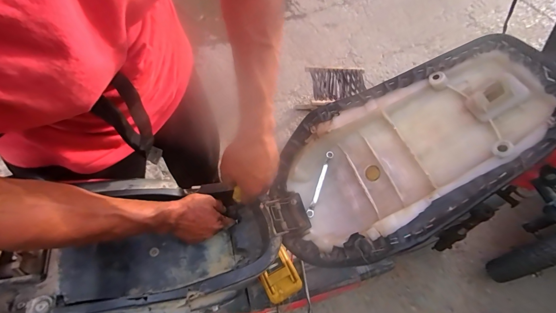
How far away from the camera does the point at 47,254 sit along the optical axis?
421 mm

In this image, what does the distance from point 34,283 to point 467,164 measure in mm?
662

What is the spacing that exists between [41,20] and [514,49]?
559 millimetres

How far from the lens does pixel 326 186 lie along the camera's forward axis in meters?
0.58

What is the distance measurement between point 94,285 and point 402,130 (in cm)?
56.3

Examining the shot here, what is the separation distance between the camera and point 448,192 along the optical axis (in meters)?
0.39

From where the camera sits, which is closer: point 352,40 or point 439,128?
point 439,128

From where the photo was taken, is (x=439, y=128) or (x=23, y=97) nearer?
(x=23, y=97)

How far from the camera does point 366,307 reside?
1.06 metres

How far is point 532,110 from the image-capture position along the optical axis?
14.95 inches

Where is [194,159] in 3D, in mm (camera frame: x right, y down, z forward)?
(-253, 8, 826)

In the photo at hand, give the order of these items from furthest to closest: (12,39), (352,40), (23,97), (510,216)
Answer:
(352,40) > (510,216) > (23,97) > (12,39)

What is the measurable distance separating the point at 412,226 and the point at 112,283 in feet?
1.55

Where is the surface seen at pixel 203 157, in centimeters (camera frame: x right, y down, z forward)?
(-22.8, 0.4, 83.7)

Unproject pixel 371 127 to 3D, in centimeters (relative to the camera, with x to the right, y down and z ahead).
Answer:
(17.7, -5.6, 52.0)

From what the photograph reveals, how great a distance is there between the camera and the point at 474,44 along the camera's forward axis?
44.3 centimetres

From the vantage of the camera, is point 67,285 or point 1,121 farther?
point 67,285

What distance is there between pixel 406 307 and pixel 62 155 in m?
1.24

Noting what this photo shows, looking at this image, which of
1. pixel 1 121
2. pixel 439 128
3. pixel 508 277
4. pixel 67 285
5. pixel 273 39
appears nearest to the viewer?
pixel 1 121

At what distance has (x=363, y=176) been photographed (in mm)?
514

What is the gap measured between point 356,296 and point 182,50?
106.2 cm

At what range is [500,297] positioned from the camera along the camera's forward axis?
1116 mm

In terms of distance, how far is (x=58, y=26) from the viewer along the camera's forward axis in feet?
0.66
